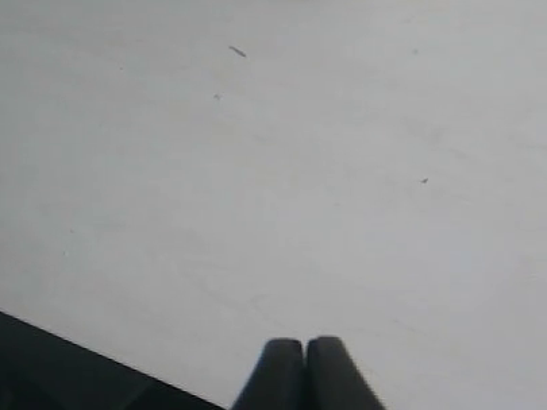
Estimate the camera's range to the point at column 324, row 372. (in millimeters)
101

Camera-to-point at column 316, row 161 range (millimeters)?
409

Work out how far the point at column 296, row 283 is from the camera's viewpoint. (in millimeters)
403

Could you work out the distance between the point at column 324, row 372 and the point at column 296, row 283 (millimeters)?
303

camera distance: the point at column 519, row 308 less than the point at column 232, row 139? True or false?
true

